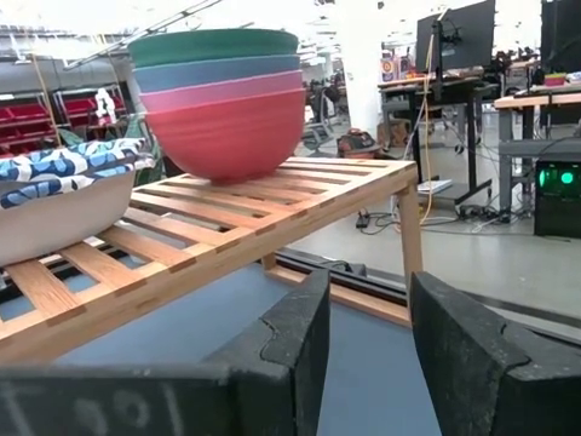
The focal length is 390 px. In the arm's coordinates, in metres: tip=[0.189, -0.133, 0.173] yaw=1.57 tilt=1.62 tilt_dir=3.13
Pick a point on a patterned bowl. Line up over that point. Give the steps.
Patterned bowl: at (29, 204)
Where the gripper would land: (380, 349)
Error right in the image: about -0.158 m
Error up in the image: about 0.079 m
Image right, in the arm's axes = (cos(yaw), sin(yaw)) = (cos(1.57), sin(1.57)) = (0.001, 1.000)
Image up, in the arm's axes = (-sin(yaw), cos(yaw)) = (-1.000, 0.001)
Move = error right * image right + error up * image up = -0.158 * (0.001, 1.000) + 0.079 * (-1.000, 0.001) = (-0.079, -0.158) m
New position = tip + move = (0.189, -0.133) + (-0.079, -0.158) = (0.110, -0.291) m
Length of the move = sqrt((-0.079)^2 + (-0.158)^2) = 0.177 m
Already lined up (within 0.02 m)? 0.177 >= 0.02, so no
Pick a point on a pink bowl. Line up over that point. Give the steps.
Pink bowl: at (203, 95)
Where the gripper would land: (380, 349)
Error right in the image: about -0.102 m
Error up in the image: about 0.204 m
Image right, in the arm's axes = (cos(yaw), sin(yaw)) = (cos(1.57), sin(1.57)) = (0.001, 1.000)
Image up, in the arm's axes = (-sin(yaw), cos(yaw)) = (-1.000, 0.001)
Move = error right * image right + error up * image up = -0.102 * (0.001, 1.000) + 0.204 * (-1.000, 0.001) = (-0.204, -0.102) m
New position = tip + move = (0.189, -0.133) + (-0.204, -0.102) = (-0.015, -0.235) m
Length of the move = sqrt((-0.204)^2 + (-0.102)^2) = 0.228 m
Already lined up (within 0.02 m)? 0.228 >= 0.02, so no
